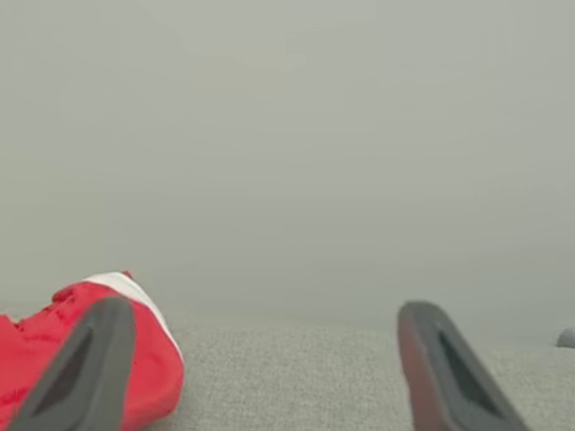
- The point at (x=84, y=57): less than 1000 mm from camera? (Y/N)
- Y.
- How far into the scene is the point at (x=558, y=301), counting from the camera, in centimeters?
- Approximately 72.0 cm.
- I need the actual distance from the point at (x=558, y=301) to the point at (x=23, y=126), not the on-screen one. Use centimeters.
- Approximately 58.4 cm.
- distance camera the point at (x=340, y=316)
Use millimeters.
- Approximately 752 mm.
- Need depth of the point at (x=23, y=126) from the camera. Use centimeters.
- Approximately 72.7 cm.
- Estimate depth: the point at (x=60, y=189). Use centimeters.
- Approximately 74.5 cm.
